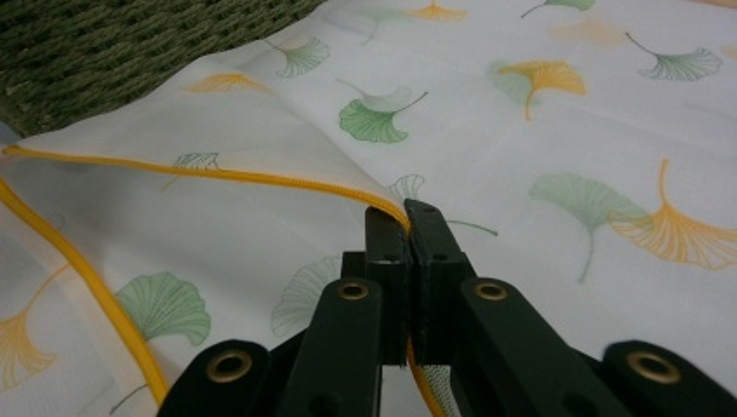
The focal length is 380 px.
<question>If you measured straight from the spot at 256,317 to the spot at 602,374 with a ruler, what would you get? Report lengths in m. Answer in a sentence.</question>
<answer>The real-world distance between the spot at 256,317 and the spot at 602,374 is approximately 0.134 metres.</answer>
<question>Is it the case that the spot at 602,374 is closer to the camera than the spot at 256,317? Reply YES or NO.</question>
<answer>YES</answer>
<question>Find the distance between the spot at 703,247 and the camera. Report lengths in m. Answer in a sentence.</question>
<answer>The distance between the camera and the spot at 703,247 comes out to 0.161 metres.</answer>
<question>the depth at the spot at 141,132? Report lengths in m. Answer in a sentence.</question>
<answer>The distance from the camera to the spot at 141,132 is 0.215 metres.</answer>
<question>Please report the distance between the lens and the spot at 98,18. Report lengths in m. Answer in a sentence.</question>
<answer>The range from the camera to the spot at 98,18 is 0.207 metres.</answer>
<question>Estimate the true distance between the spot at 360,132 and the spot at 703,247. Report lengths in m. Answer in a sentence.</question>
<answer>The estimated distance from the spot at 703,247 to the spot at 360,132 is 0.174 metres.</answer>
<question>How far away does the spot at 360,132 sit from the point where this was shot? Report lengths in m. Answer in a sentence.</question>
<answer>The distance from the camera to the spot at 360,132 is 0.227 metres.</answer>
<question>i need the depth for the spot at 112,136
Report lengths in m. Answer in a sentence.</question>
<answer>The image puts the spot at 112,136 at a depth of 0.213 metres.</answer>
